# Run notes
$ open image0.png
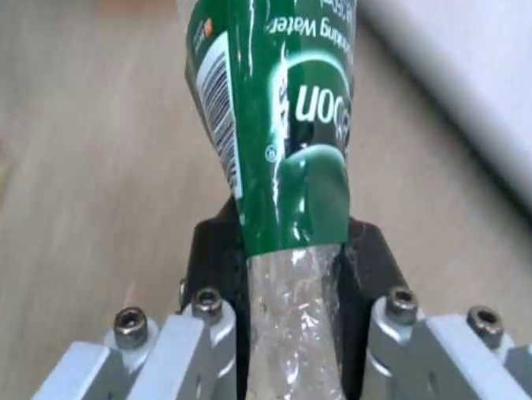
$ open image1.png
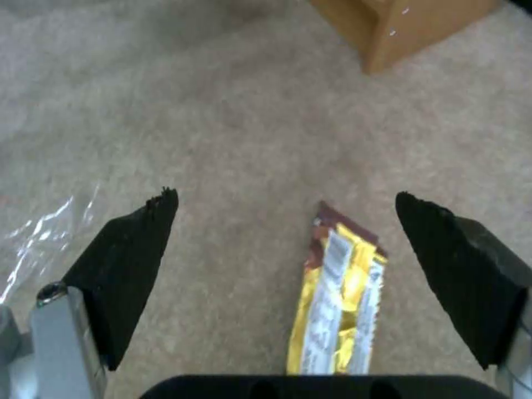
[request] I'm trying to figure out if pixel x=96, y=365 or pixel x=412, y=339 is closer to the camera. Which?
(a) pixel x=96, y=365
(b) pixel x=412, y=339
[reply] (a)
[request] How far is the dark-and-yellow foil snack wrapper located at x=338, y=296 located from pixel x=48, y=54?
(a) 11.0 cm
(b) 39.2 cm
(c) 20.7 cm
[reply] (b)
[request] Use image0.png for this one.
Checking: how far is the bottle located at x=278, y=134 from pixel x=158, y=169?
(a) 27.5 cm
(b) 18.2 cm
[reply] (a)
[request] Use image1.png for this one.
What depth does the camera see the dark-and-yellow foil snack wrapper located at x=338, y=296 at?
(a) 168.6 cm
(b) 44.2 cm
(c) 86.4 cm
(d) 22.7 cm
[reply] (d)
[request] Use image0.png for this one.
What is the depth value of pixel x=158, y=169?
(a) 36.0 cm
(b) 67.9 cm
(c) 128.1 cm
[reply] (a)
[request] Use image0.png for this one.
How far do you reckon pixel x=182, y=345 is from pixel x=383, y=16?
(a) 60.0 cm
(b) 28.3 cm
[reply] (a)
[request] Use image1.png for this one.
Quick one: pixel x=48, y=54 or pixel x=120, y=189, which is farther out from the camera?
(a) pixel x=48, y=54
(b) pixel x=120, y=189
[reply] (a)
